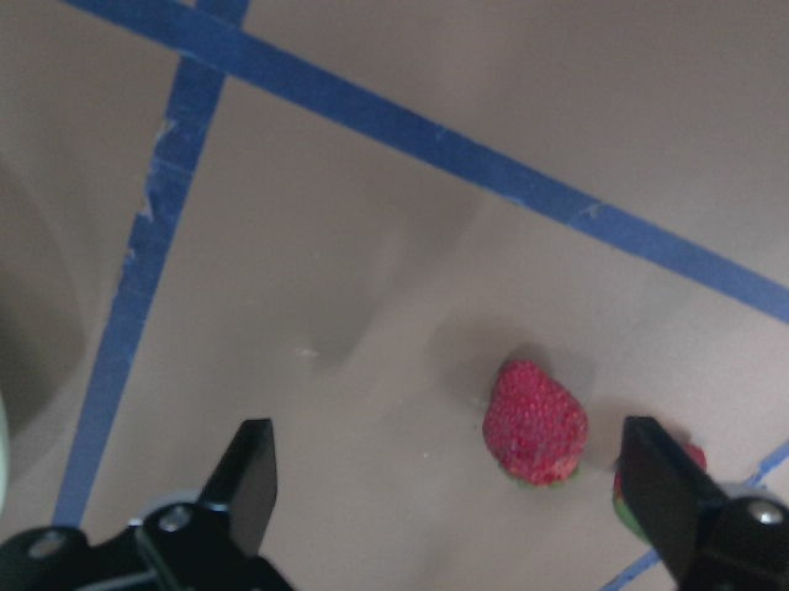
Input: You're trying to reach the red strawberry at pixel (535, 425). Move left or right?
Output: Right
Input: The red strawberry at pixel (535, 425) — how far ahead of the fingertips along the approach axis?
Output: 9mm
